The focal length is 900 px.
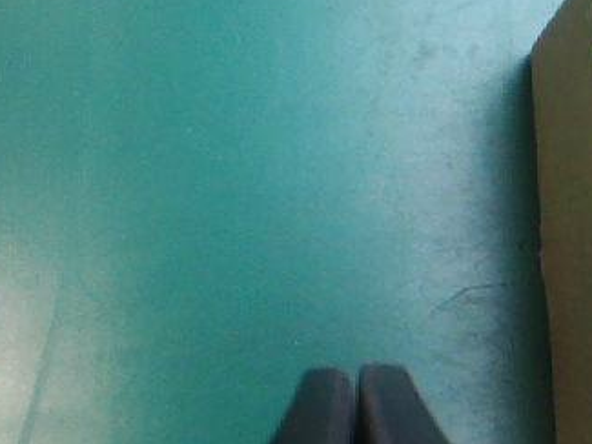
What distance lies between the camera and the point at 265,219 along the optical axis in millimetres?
338

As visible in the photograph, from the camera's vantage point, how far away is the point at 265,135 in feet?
1.113

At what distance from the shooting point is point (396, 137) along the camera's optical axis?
0.336 metres

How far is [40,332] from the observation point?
340 millimetres

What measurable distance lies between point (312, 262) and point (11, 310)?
112 mm

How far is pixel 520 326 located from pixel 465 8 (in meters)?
0.122

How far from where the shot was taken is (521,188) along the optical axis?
332mm

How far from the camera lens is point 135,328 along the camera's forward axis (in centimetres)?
33.9

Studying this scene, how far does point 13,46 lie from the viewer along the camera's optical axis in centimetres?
34.6

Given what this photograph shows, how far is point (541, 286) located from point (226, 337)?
11.8 centimetres

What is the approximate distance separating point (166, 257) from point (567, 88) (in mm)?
156

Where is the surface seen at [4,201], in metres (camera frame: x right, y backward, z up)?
(-0.108, -0.343, 0.008)

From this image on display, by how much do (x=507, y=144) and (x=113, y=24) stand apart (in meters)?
0.155

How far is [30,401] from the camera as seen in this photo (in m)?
0.339

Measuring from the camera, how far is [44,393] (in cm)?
33.9

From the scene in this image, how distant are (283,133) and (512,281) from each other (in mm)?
102

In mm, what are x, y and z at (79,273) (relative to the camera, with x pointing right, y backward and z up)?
(-80, -341, -19)

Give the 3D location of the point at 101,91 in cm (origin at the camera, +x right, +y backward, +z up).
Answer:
(-7.3, -34.3, 4.9)
